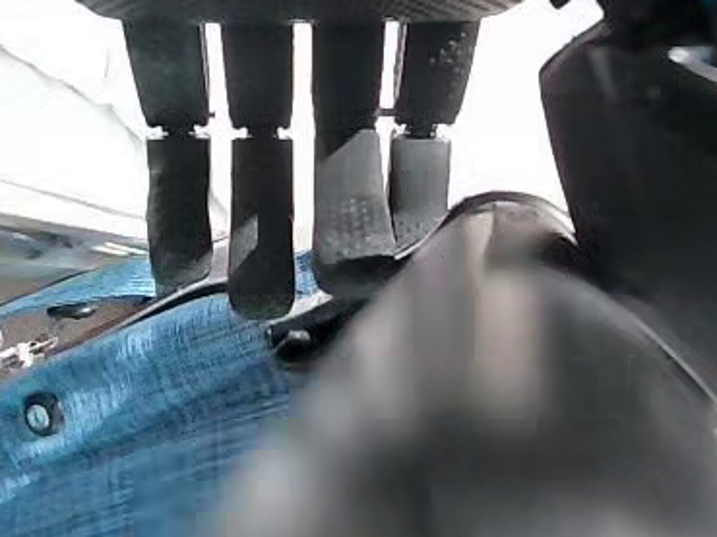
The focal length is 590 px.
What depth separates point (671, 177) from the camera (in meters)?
0.066

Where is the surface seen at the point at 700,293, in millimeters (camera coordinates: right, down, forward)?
(39, 3, 72)

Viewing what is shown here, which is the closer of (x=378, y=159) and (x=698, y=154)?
(x=698, y=154)

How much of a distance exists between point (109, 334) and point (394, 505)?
0.162m

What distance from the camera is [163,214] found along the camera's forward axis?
11.9cm

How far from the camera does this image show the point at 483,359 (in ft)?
0.267

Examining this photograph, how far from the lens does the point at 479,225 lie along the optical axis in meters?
0.116

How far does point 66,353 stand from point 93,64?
0.722ft

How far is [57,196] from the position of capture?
0.366 metres

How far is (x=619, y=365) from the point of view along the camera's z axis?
79mm

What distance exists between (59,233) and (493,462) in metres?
0.390

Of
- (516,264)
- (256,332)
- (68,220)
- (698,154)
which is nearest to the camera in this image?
(698,154)

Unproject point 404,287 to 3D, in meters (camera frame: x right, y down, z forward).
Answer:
(0.008, 0.003, 0.102)

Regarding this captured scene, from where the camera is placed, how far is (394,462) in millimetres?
70

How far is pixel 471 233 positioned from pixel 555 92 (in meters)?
0.043

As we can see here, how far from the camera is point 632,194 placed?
0.071 meters

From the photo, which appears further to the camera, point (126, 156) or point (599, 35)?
point (126, 156)

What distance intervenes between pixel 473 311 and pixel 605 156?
0.030 m

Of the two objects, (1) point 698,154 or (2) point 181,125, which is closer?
(1) point 698,154

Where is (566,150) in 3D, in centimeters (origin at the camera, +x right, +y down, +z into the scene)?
(2.6, -1.5, 7.6)

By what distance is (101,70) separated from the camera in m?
0.358

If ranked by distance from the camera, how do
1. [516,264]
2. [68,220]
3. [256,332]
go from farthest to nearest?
[68,220], [256,332], [516,264]

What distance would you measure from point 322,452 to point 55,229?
0.371 m
